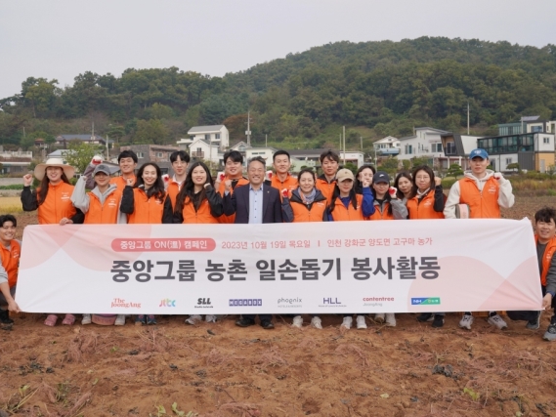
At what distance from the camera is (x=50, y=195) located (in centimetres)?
616

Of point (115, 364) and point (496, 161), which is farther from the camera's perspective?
point (496, 161)

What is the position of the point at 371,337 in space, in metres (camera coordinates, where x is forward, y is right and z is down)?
(5.24, 0.98, 1.35)

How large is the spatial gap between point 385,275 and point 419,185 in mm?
1196

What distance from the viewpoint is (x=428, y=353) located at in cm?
478

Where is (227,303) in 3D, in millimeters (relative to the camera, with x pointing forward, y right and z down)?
(5688, -579, 1078)

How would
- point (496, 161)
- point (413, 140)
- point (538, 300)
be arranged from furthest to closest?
point (413, 140)
point (496, 161)
point (538, 300)

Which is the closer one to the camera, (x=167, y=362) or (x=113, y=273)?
(x=167, y=362)

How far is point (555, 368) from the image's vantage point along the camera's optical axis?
14.4 ft

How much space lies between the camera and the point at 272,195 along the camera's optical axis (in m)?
5.83

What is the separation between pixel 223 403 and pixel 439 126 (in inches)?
3110

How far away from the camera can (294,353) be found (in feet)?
15.4

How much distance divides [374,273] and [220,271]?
5.79ft

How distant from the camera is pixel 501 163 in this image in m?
52.3

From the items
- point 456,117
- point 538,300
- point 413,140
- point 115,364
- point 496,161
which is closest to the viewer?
point 115,364

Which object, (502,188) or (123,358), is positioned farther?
(502,188)

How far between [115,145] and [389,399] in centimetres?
7545

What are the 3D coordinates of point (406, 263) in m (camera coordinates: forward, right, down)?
(5.70, 1.46, 0.62)

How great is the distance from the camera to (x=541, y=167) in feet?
163

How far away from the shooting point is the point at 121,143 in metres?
78.2

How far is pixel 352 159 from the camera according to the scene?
59649 millimetres

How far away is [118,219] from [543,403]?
15.6 ft

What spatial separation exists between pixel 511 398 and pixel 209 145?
2514 inches
